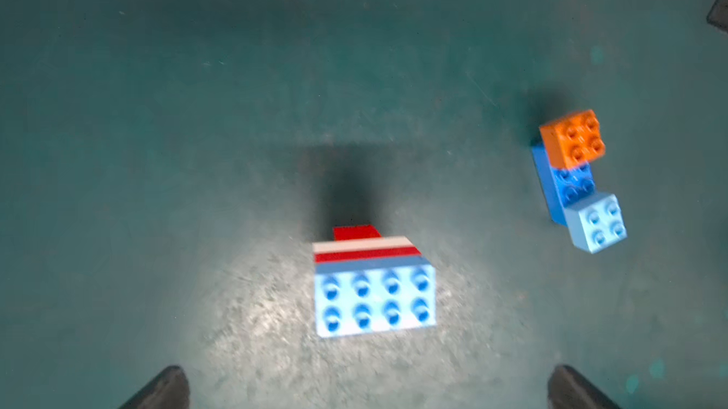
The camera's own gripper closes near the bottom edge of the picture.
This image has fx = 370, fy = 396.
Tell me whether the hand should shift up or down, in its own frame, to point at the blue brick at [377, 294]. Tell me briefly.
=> It's down.
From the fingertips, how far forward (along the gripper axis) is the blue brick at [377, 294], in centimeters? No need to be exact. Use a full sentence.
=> Measured along the approach axis, the fingertips are short of the blue brick at [377, 294] by 8 centimeters.
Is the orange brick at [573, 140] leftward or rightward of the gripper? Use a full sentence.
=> In this image, the orange brick at [573, 140] sits on the gripper's right.
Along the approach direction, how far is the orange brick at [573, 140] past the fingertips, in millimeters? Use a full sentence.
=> Depth-wise, along the approach, the orange brick at [573, 140] lies in front of the fingers by 182 millimeters.
